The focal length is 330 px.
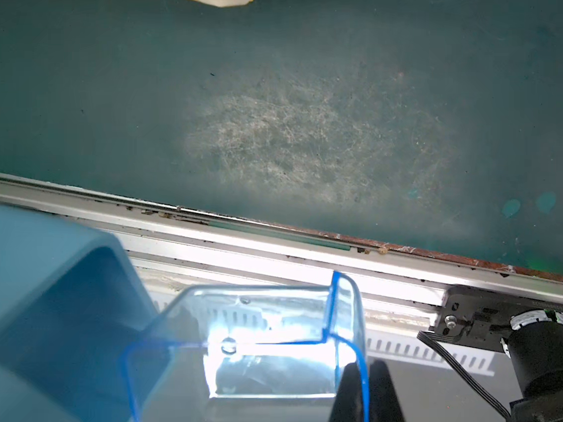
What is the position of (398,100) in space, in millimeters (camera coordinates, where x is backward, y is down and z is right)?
(-237, -78, 89)

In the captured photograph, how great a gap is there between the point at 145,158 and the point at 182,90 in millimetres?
76

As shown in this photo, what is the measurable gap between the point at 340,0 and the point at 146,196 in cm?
24.5

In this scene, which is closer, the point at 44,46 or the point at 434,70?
the point at 434,70

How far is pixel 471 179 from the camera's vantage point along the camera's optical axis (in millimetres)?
250

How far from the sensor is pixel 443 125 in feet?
0.773

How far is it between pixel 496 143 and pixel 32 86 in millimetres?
382

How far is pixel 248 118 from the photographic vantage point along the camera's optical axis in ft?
0.927

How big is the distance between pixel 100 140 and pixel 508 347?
41.7 cm

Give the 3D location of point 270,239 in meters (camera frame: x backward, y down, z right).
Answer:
(-0.343, 0.026, -0.007)

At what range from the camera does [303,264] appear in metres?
0.348

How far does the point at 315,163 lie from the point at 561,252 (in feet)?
0.770

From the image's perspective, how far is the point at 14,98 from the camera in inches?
13.39

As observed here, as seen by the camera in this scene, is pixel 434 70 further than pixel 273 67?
No

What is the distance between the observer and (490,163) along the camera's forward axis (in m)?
0.238

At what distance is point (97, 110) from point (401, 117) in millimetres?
255

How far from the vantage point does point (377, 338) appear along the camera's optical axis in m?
0.370

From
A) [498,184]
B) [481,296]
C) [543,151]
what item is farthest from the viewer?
[481,296]

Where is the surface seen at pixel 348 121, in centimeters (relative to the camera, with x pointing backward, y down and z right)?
(-25.8, -6.6, 5.4)

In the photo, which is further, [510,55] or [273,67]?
[273,67]

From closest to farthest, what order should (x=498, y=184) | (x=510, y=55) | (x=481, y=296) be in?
(x=510, y=55) → (x=498, y=184) → (x=481, y=296)

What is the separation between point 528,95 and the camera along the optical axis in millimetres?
206

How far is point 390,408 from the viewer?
79 mm
